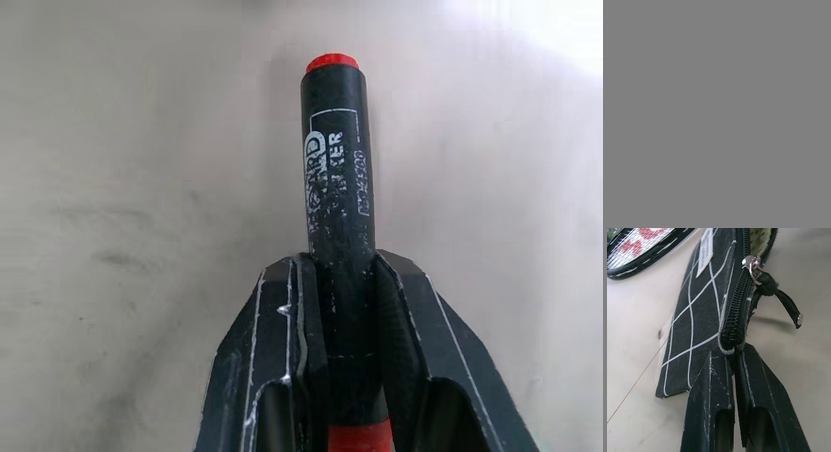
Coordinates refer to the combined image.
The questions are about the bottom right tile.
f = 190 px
Prompt: Is the distance from the camera to pixel (624,432) greater than the distance to the zipper at pixel (733,316)?
(A) No
(B) Yes
Response: (B)

Prompt: Which is further off, pixel (622,422) or pixel (789,343)?
(A) pixel (622,422)
(B) pixel (789,343)
Response: (A)

Prompt: Would you say pixel (681,342) is behind pixel (630,351), depth-wise, from the camera's view?
(A) Yes
(B) No
Response: (B)

Prompt: Pixel (694,273) — depth?
(A) 19.2 centimeters
(B) 38.2 centimeters
Response: (A)

Prompt: So how far away from us is pixel (665,357) in this picture?
(A) 12.1 centimeters
(B) 18.8 centimeters
Response: (B)

